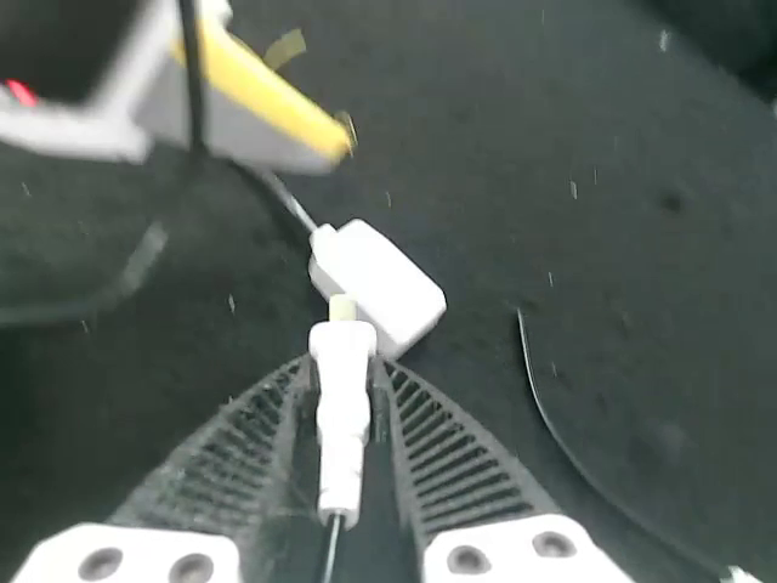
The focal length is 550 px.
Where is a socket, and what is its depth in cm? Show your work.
Location: (383, 286)
Endpoints: (318, 227), (424, 336)
Apparent span = sqrt((424 - 318)^2 + (336 - 227)^2) = 152 px
Physical span ≈ 5.8 cm
Distance = focal length * physical span / apparent span = 550 * 5.8 / 152 = 21.0 cm
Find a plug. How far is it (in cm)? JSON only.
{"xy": [341, 400], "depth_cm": 11.7}
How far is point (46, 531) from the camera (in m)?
0.159
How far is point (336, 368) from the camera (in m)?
0.122
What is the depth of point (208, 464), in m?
0.090
